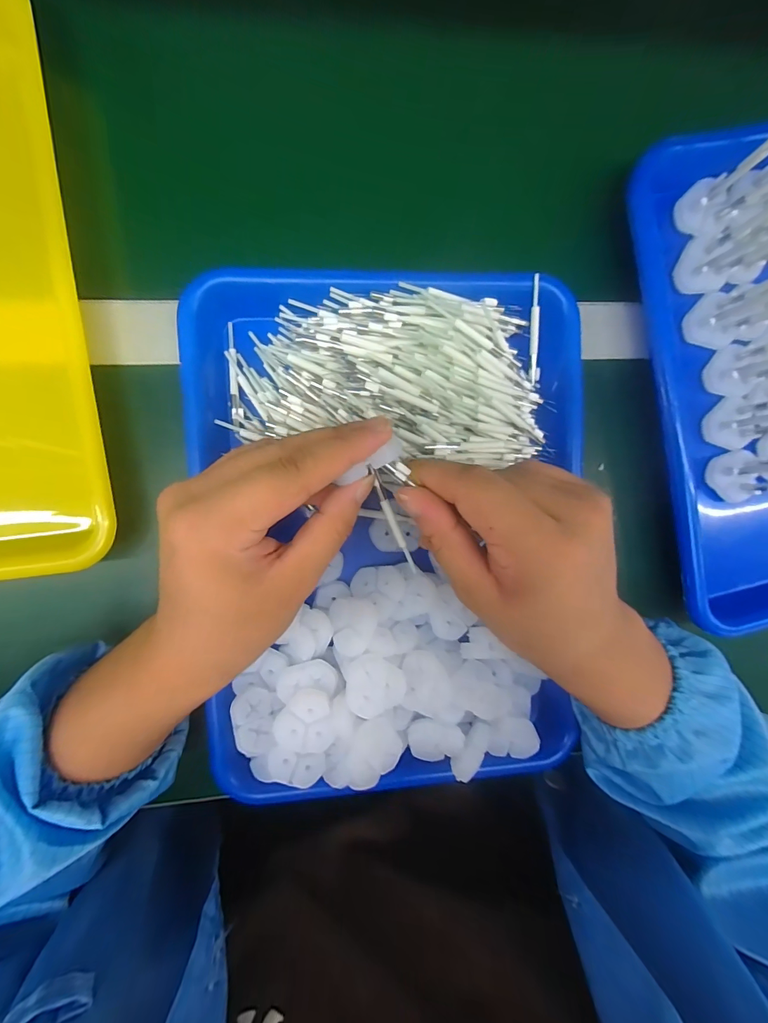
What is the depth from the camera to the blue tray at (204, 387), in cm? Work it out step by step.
Opposite edges: (378, 271), (382, 789)
Actual span parallel to the image plane ≈ 33.4 cm
Span in pixels = √((382 − 378)² + (789 − 271)²) = 518 px
Focal length ≈ 400 px
Distance from the camera = focal length × actual span ÷ span in pixels = 400 × 33.4 ÷ 518 = 25.8 cm
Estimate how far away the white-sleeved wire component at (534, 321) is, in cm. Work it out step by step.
Opposite edges: (536, 273), (533, 383)
Actual span parallel to the image plane ≈ 7.3 cm
Span in pixels = √((536 − 533)² + (383 − 273)²) = 110 px
Distance from the camera = focal length × actual span ÷ span in pixels = 400 × 7.3 ÷ 110 = 26.5 cm
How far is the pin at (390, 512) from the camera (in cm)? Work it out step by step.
Opposite edges: (369, 465), (412, 570)
Actual span parallel to the image plane ≈ 6.1 cm
Span in pixels = √((412 − 369)² + (570 − 465)²) = 113 px
Distance from the camera = focal length × actual span ÷ span in pixels = 400 × 6.1 ÷ 113 = 21.6 cm
